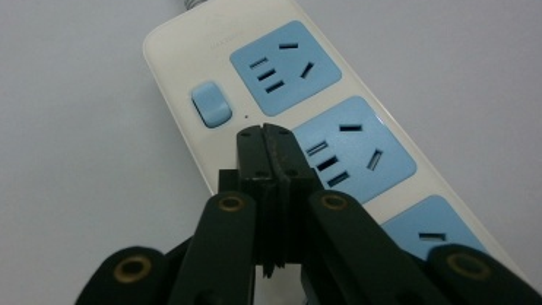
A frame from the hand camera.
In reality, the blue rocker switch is 11 mm wide.
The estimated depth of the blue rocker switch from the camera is 122 mm.
